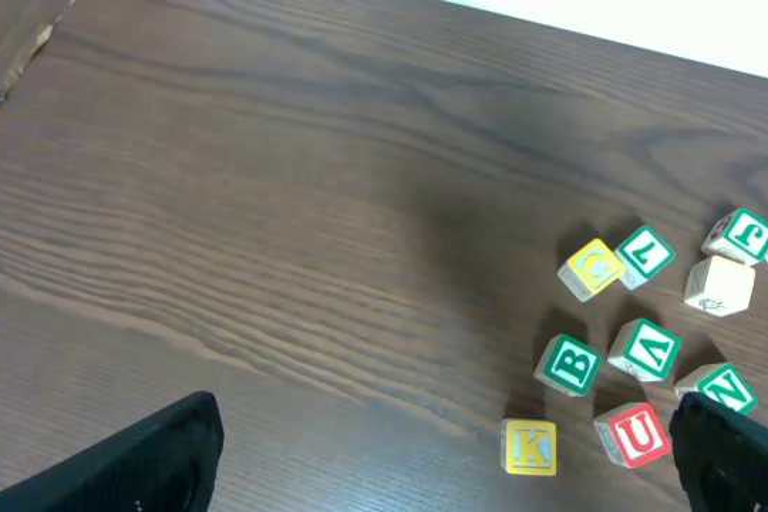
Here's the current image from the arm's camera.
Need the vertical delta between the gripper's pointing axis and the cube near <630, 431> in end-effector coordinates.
Down by 14.6 centimeters.
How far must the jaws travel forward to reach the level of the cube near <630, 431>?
13.4 centimeters.
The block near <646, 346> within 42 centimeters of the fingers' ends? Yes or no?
Yes.
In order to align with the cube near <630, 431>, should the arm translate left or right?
Right.
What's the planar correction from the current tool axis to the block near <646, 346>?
Right by 13.0 centimeters / down by 10.8 centimeters.
